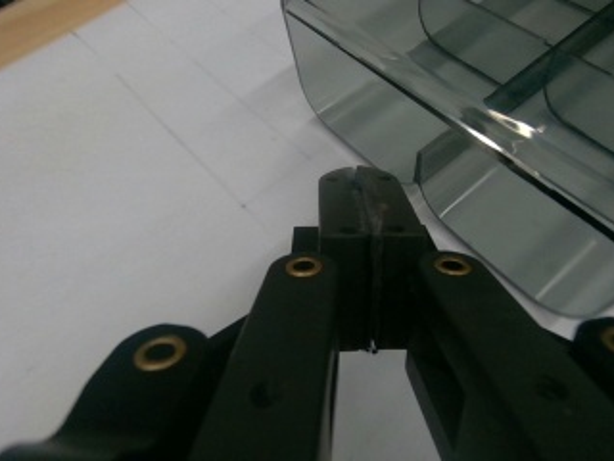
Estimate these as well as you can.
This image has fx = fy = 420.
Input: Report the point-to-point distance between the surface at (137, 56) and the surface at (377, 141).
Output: 12.6 cm.
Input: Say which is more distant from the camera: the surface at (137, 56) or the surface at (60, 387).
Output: The surface at (137, 56).
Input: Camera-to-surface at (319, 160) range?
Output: 15.4 cm.
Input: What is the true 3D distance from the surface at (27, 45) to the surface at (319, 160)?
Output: 20.8 cm.
